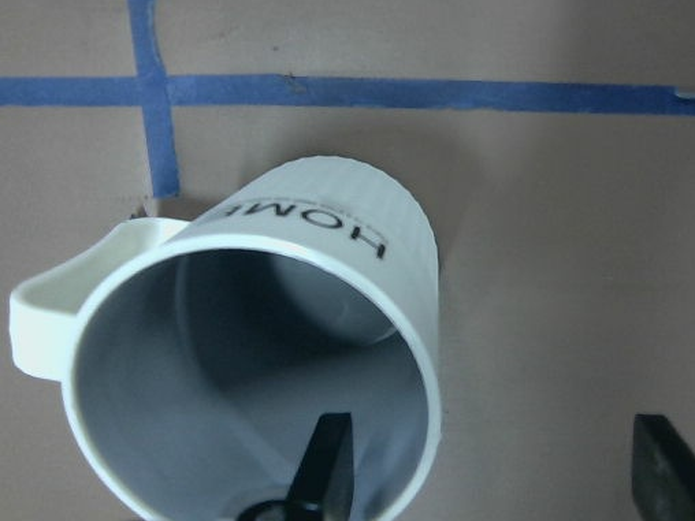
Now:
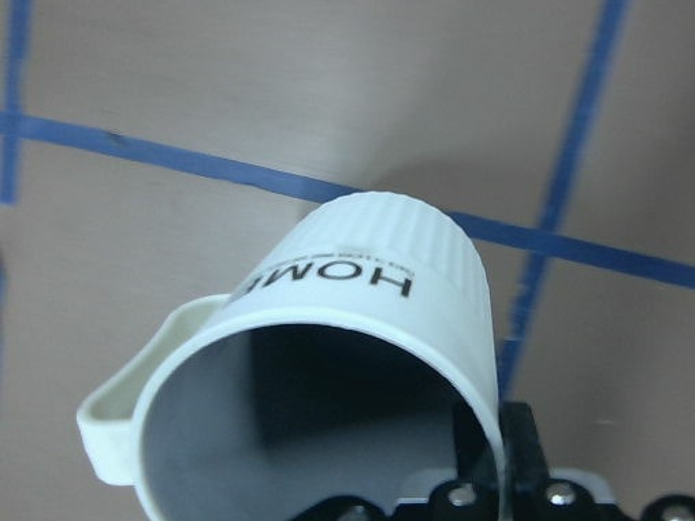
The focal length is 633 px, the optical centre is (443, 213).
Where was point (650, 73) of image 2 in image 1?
out of view
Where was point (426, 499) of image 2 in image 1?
on the gripper
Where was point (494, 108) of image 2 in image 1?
out of view
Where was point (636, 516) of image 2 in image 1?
on the gripper
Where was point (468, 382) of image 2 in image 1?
moved
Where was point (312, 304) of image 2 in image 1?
moved
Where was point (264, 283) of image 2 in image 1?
moved
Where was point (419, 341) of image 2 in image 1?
moved
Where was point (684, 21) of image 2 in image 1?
out of view
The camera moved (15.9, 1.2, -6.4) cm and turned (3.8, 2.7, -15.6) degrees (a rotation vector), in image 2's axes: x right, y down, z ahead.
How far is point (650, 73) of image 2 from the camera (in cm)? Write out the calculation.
Match in image 1: out of view, so can't triangulate
Estimated depth ~ 26.0 cm
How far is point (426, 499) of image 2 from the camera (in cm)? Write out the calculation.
Match in image 1: it moves with the camera, so can't triangulate
Estimated depth ~ 11.9 cm
